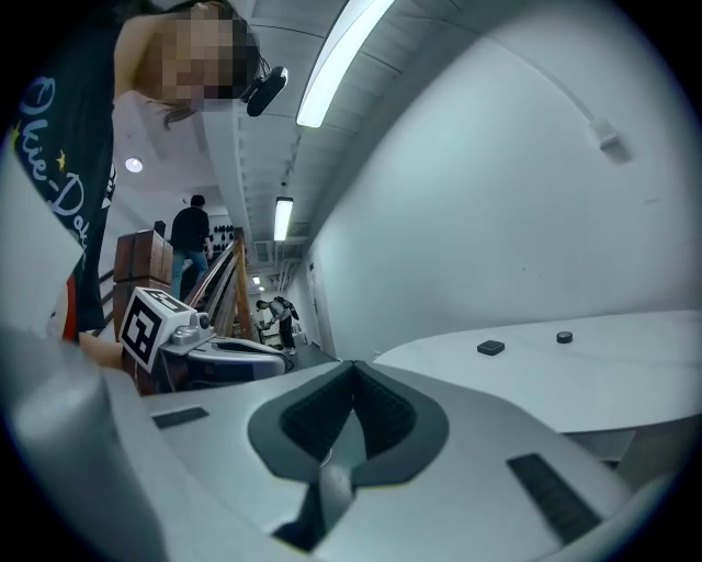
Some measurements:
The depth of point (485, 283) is 0.66 meters.
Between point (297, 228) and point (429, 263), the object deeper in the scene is point (297, 228).
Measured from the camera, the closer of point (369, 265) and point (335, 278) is point (369, 265).
